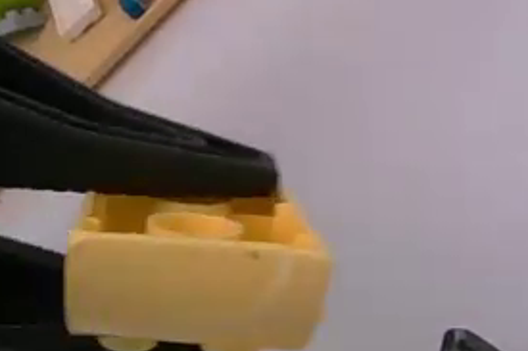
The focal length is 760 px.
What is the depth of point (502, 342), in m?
0.253
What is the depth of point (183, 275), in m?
0.098
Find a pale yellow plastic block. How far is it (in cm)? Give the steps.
Pixel: (198, 294)
Edges: (64, 278), (329, 278)
Span in the image = 329 − 64 = 265 px
True span ≈ 3.4 cm
Distance = focal length × true span / span in the image = 760 × 3.4 / 265 = 9.8 cm
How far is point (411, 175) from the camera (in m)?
0.307
